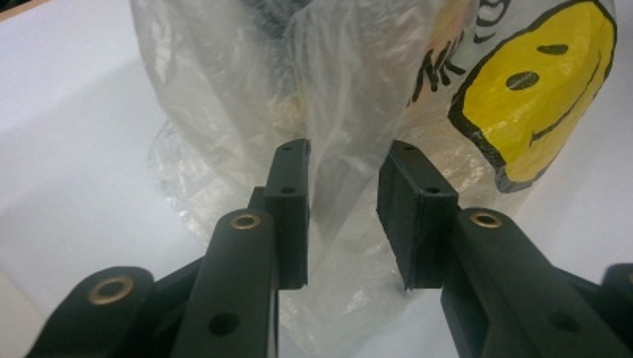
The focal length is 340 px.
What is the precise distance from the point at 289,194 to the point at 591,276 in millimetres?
164

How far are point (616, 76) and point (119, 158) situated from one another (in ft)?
1.137

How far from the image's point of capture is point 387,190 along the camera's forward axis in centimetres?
10.6

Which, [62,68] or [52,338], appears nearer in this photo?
[52,338]

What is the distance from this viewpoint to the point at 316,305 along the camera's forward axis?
0.501 ft

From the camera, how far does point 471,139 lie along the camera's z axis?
14.5cm

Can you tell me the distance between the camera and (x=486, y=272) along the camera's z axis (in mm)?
60

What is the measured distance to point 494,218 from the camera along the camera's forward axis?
7.7 centimetres

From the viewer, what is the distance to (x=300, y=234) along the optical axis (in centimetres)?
8.3

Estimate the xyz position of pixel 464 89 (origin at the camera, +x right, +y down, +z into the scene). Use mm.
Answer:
(65, -39, 148)

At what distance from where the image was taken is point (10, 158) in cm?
20.7

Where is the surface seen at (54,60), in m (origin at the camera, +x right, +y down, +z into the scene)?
(-0.202, -0.092, 0.266)

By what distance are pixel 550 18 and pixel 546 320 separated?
14.8 centimetres

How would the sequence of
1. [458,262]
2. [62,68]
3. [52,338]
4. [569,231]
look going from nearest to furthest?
[52,338], [458,262], [569,231], [62,68]

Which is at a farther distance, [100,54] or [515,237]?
[100,54]

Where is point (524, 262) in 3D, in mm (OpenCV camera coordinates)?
(38, 15, 62)

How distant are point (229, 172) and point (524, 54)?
0.149 m

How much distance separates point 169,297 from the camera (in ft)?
0.217

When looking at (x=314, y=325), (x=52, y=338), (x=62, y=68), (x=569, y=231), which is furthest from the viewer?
(x=62, y=68)

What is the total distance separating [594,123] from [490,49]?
0.424 feet

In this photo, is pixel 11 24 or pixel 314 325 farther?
pixel 11 24

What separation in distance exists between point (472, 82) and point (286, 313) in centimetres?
12.9

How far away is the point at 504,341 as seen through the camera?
0.054m
